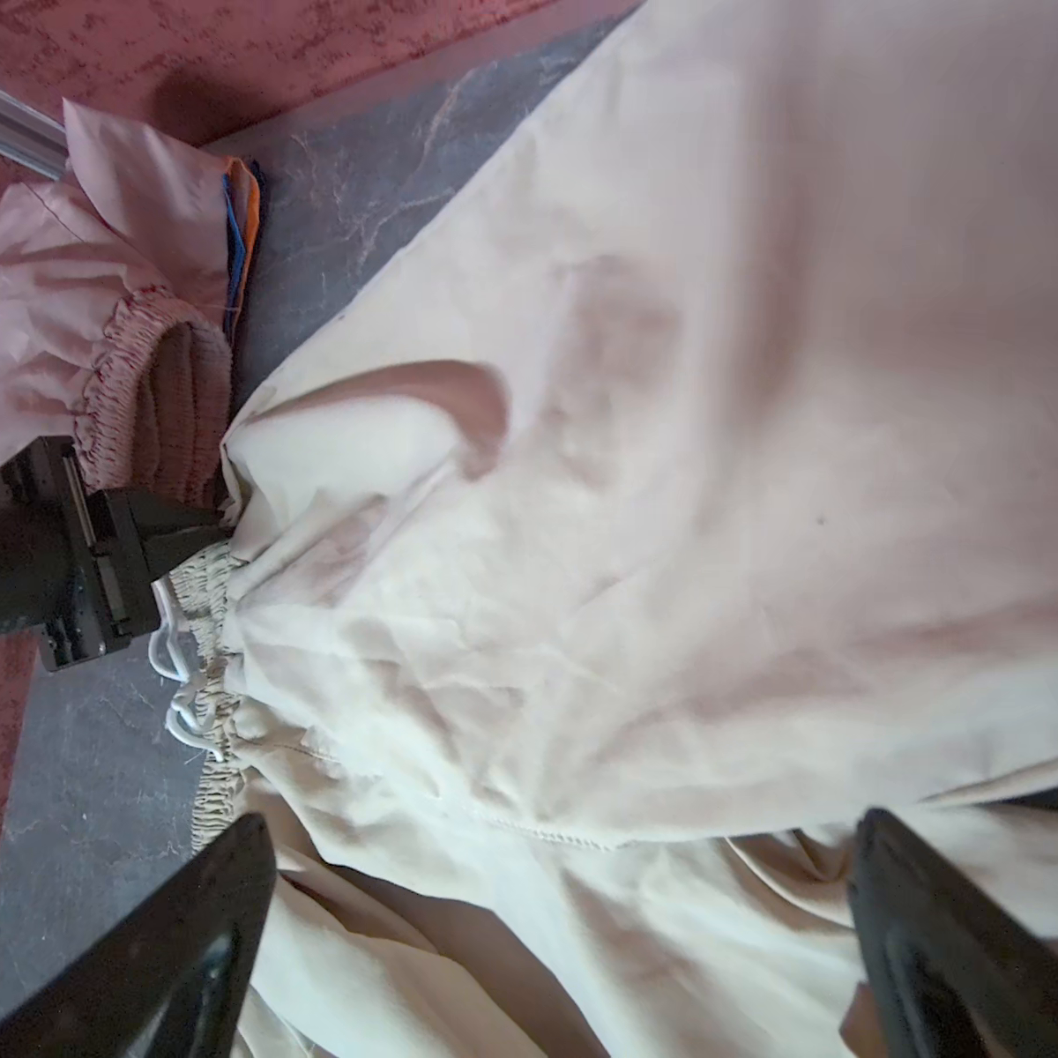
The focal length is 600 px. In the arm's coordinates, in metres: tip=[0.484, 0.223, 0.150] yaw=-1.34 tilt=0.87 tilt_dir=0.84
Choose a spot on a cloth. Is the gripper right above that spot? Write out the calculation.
Cloth: at (101, 251)
Going straight down, the gripper lands at: (740, 753)
Error right in the picture ≈ -0.361 m
Error up in the picture ≈ 0.259 m
Picture right, in the arm's axes = (cos(yaw), sin(yaw)) = (cos(-1.34), sin(-1.34)) = (0.229, -0.973)
Picture up, in the arm's axes = (-sin(yaw), cos(yaw)) = (0.973, 0.229)
Move = error right * picture right + error up * picture up = -0.361 * (0.229, -0.973) + 0.259 * (0.973, 0.229) = (0.169, 0.411) m
New position = tip + move = (0.484, 0.223) + (0.169, 0.411) = (0.653, 0.634) m
Distance to move = sqrt(0.169^2 + 0.411^2) = 0.444 m
Lined up (within 0.02 m)? 0.444 >= 0.02, so no
